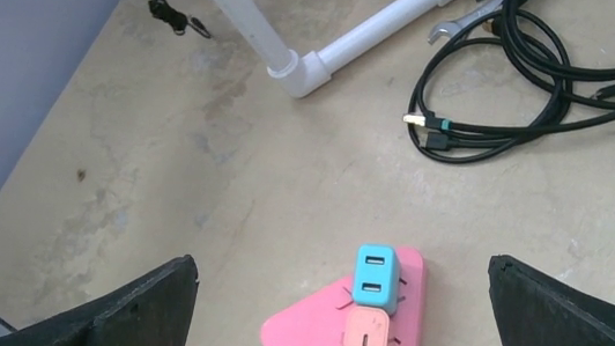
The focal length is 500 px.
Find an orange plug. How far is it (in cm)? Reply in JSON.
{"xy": [362, 338], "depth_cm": 31.6}
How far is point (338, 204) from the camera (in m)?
0.451
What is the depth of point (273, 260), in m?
0.453
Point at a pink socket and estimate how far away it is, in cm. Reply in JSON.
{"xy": [312, 340], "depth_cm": 36.0}
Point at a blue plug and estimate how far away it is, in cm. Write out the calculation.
Position in the image: (377, 273)
Opposite edges: (373, 306), (378, 244)
Span in pixels = sqrt((378 - 373)**2 + (306 - 244)**2) = 62 px
True span ~ 4.0 cm
Distance = focal length * true span / span in pixels = 500 * 4.0 / 62 = 32.3 cm
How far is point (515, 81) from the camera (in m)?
0.435
